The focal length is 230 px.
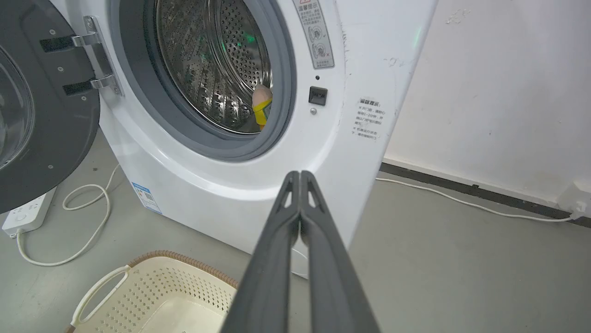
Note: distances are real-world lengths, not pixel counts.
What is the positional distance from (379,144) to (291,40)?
6.35 inches

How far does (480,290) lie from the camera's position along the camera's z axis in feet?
1.85

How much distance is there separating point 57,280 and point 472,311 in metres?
1.05

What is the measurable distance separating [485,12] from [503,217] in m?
0.64

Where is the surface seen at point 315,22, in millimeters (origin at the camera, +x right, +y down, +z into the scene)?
(24, -153, 242)

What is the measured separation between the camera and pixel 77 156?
0.44 metres

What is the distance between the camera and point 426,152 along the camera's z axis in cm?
80.1

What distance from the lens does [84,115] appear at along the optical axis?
411mm

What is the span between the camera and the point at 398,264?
0.62 meters

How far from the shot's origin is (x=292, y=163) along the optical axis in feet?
1.22

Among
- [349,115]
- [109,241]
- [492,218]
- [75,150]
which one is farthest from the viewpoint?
[492,218]

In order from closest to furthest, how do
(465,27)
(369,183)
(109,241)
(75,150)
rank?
(369,183)
(75,150)
(465,27)
(109,241)

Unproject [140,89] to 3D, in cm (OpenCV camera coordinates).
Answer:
(-28.8, -14.1, 41.9)

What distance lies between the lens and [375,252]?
649 millimetres

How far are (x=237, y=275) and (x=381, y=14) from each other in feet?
1.99

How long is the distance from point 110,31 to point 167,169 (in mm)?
275

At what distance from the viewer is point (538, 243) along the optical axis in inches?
26.23

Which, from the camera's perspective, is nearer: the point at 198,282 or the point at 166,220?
the point at 198,282

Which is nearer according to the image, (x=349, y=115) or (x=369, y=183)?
(x=349, y=115)

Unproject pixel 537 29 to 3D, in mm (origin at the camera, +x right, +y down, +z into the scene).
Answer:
(599, -331, 516)

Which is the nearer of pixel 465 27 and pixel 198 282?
pixel 198 282

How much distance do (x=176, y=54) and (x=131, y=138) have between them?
0.693 feet

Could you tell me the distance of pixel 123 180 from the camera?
833 mm
